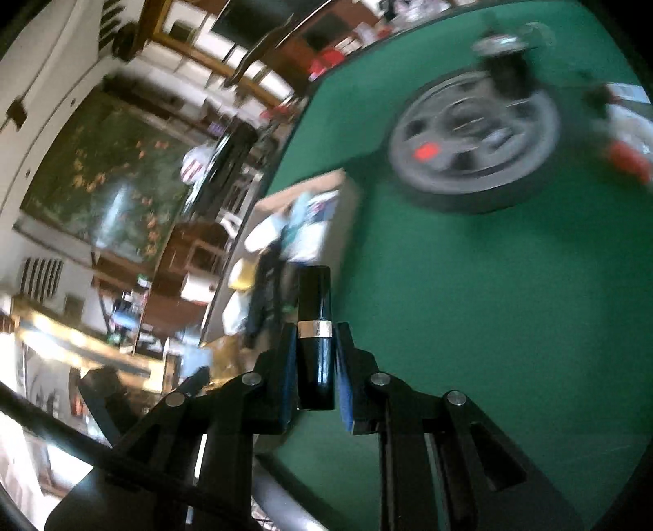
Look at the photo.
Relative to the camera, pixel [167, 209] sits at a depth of 246.0 centimetres.
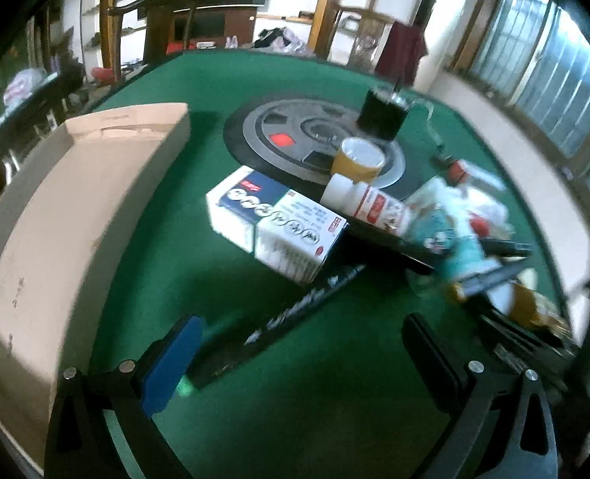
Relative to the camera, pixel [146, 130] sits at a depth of 18.5 centimetres.
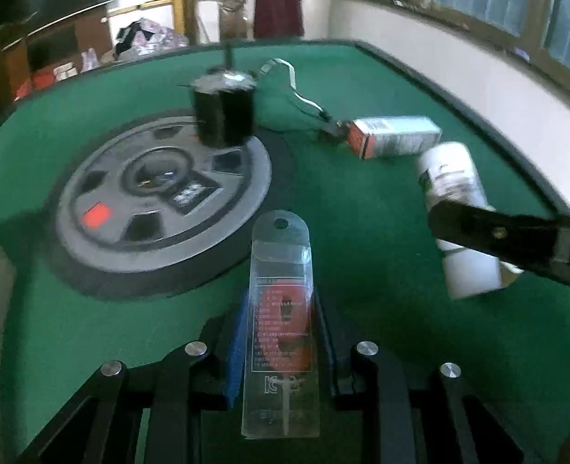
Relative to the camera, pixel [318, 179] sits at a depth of 21.4 centimetres.
